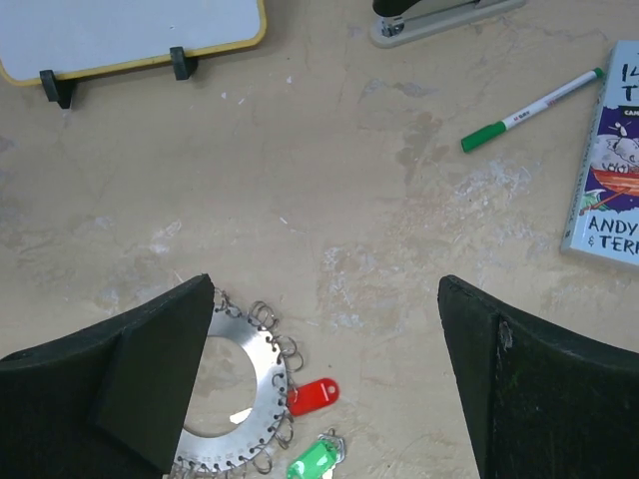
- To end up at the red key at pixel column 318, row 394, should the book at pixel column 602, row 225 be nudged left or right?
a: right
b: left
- b
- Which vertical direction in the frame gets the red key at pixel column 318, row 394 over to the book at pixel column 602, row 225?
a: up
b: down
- a
